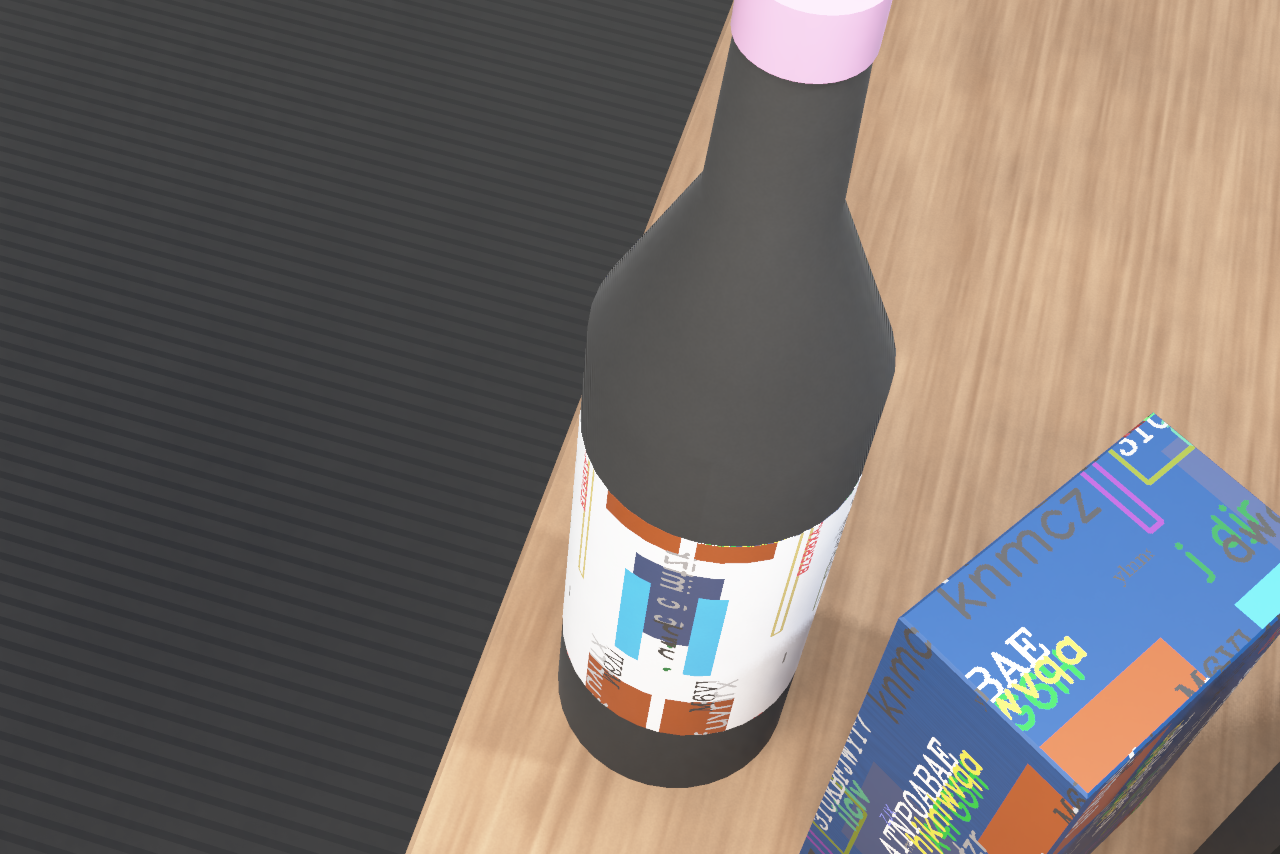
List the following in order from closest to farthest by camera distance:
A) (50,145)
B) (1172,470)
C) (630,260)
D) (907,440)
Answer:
(630,260)
(1172,470)
(907,440)
(50,145)

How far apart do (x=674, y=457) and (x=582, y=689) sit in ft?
0.49

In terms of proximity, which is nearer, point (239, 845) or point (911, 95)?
point (911, 95)

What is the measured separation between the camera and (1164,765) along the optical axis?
49.4cm

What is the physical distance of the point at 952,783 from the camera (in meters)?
0.43

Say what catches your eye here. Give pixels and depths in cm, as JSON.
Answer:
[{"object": "bottle", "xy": [727, 414], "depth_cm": 38.3}]

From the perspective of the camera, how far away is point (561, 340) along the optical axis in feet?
5.17

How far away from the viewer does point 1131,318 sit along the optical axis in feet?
2.21

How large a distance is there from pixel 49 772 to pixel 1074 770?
1081 millimetres

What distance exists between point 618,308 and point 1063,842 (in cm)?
17.4

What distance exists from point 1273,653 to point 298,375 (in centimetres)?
108.7

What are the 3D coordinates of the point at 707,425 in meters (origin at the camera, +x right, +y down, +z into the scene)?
(0.015, 0.000, 0.386)

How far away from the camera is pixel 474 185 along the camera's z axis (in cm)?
167.9

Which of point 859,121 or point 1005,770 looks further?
point 1005,770

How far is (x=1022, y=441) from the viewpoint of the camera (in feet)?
2.08

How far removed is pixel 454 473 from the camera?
1.48m

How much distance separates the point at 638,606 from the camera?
0.46 m

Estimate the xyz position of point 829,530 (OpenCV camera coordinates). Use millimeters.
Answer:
(49, 27, 435)
